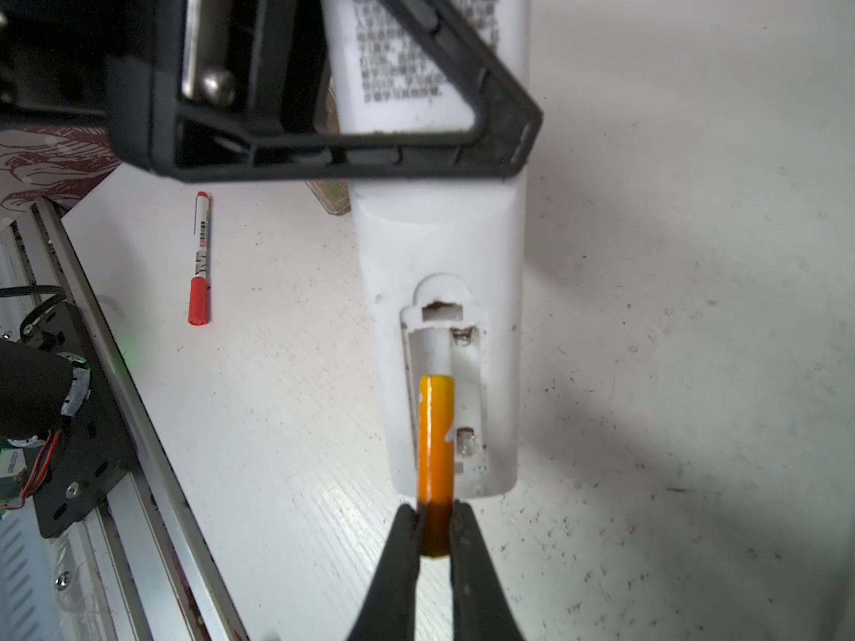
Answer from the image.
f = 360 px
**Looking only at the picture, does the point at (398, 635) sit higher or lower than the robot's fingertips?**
The point at (398, 635) is lower in the picture.

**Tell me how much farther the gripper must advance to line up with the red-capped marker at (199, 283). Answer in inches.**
8.7 in more.

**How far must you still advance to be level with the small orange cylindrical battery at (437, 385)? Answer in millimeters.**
Around 18 mm to go.

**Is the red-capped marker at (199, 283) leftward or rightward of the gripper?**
Left.

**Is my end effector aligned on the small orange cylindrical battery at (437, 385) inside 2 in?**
Yep

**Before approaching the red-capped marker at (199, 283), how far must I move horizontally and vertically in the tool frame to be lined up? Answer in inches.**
It's 7.6 in to the left and 1.1 in down in the gripper's frame.

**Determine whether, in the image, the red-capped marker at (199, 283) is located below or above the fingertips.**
The red-capped marker at (199, 283) appears above the fingertips in the image.

